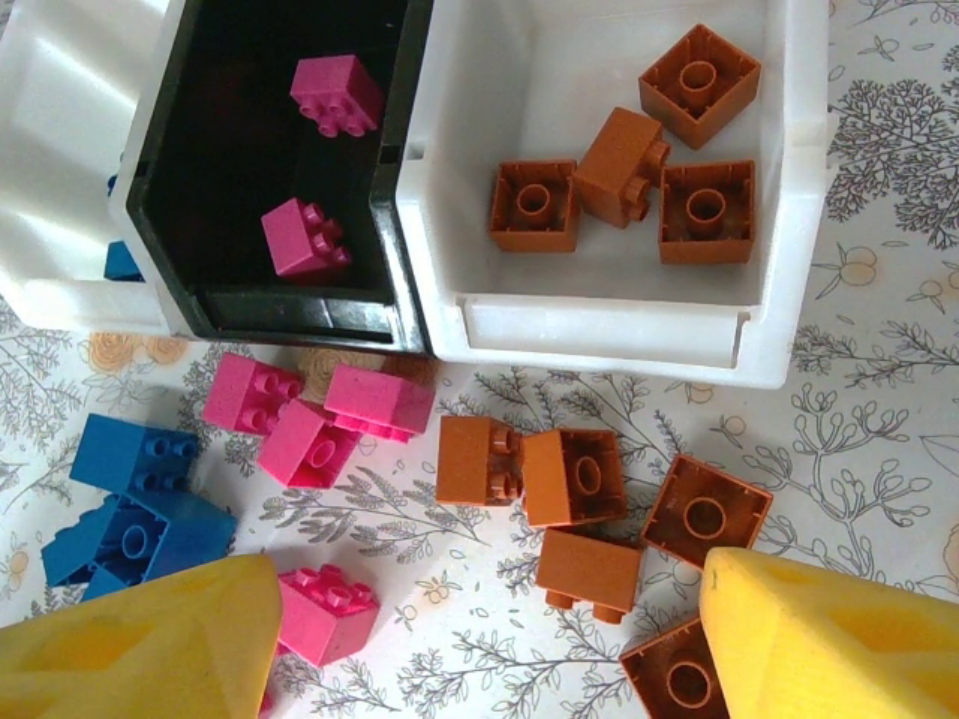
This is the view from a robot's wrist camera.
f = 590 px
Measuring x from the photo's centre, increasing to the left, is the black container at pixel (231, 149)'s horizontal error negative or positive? positive
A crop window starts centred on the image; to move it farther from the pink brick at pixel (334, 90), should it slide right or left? right
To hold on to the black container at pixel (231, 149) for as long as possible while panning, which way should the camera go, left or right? left
